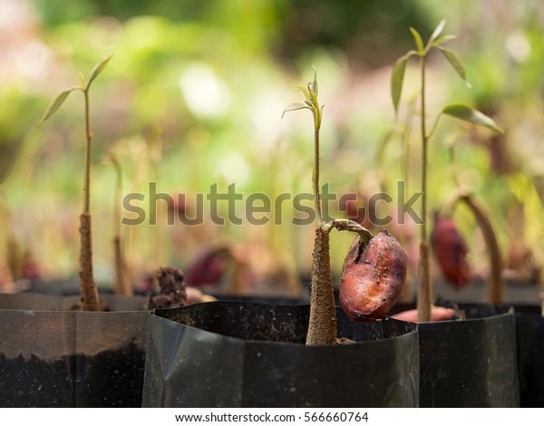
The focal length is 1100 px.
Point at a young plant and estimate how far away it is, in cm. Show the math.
Position in the image: (426, 135)
Opposite edges: (426, 320), (442, 21)
Span in the image = sqrt((442 - 426)**2 + (320 - 21)**2) = 299 px
True span ~ 16.7 cm
Depth = focal length * true span / span in the image = 1100 * 16.7 / 299 = 61.4 cm
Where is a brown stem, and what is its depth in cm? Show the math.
Position in the image: (322, 294)
Opposite edges: (321, 225), (322, 343)
Span in the image = sqrt((322 - 321)**2 + (343 - 225)**2) = 118 px
True span ~ 5.8 cm
Depth = focal length * true span / span in the image = 1100 * 5.8 / 118 = 54.1 cm
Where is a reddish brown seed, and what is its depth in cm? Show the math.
Position in the image: (373, 276)
Opposite edges: (356, 319), (389, 233)
Span in the image = sqrt((389 - 356)**2 + (319 - 233)**2) = 92 px
True span ~ 4.4 cm
Depth = focal length * true span / span in the image = 1100 * 4.4 / 92 = 52.6 cm
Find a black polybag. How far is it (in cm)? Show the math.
Position in the image: (276, 358)
Opposite edges: (148, 353), (417, 366)
Span in the image = sqrt((417 - 148)**2 + (366 - 353)**2) = 269 px
True span ~ 12.4 cm
Depth = focal length * true span / span in the image = 1100 * 12.4 / 269 = 50.7 cm
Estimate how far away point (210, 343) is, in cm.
50.3
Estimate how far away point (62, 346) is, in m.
0.572
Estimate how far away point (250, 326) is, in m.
0.596
